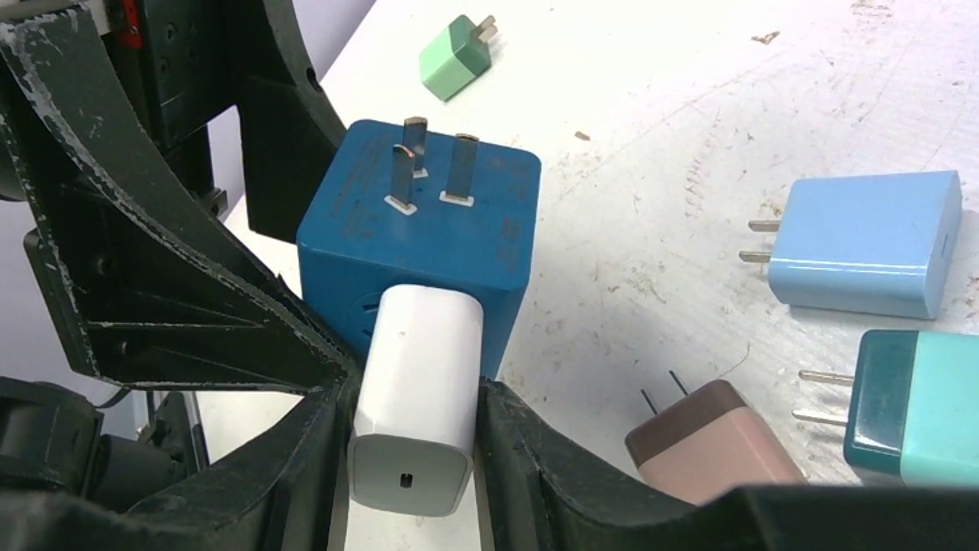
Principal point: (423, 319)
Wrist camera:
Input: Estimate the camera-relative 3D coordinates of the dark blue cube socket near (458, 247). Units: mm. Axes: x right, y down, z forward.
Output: 9, -18, 146
